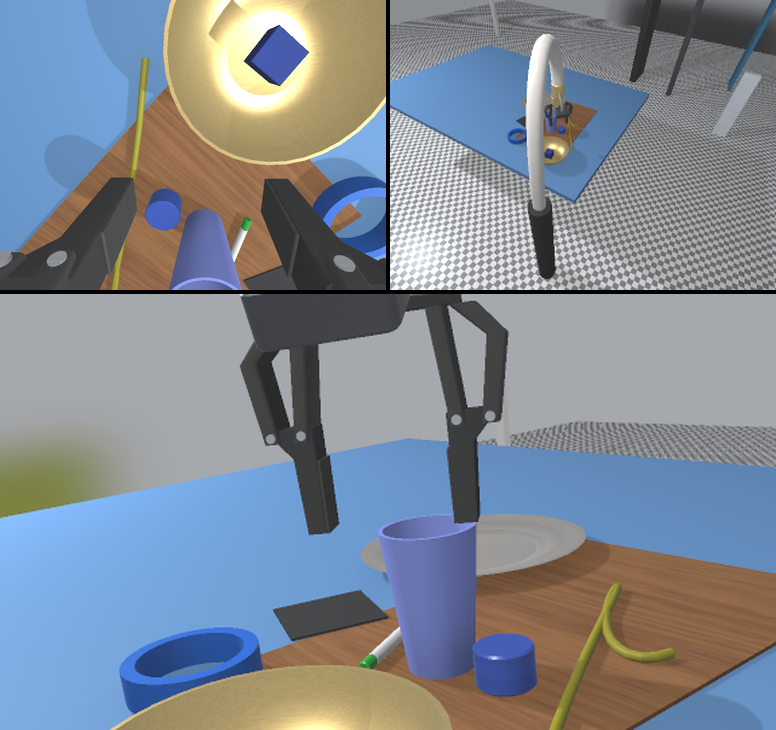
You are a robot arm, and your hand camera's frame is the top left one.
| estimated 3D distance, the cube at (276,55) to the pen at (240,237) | 0.205 meters |
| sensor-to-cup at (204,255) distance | 0.195 meters |
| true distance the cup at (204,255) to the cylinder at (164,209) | 0.066 meters |
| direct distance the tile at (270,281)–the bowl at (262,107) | 0.240 meters |
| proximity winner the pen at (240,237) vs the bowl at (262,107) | the bowl |
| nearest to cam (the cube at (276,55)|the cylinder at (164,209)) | the cube |
